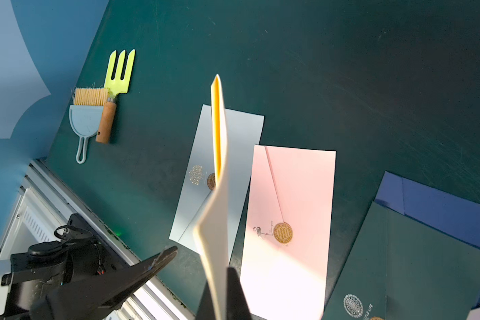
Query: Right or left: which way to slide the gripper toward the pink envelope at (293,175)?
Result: Right
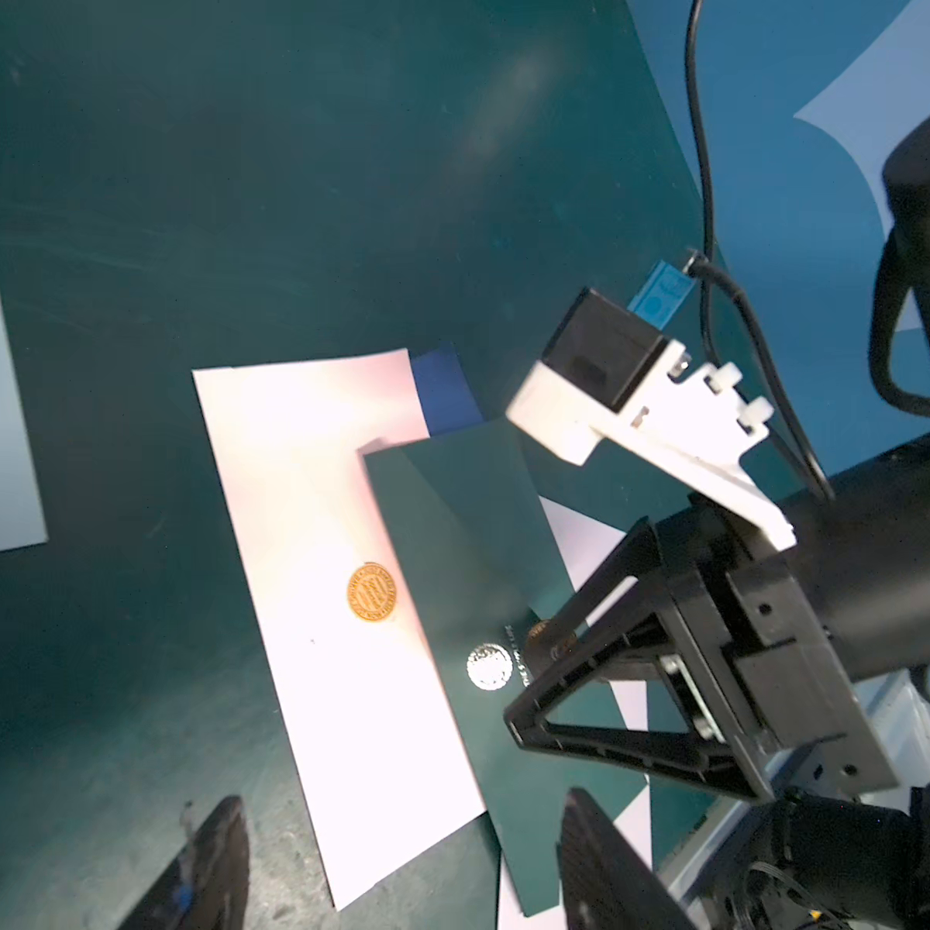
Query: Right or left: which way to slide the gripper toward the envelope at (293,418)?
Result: Left
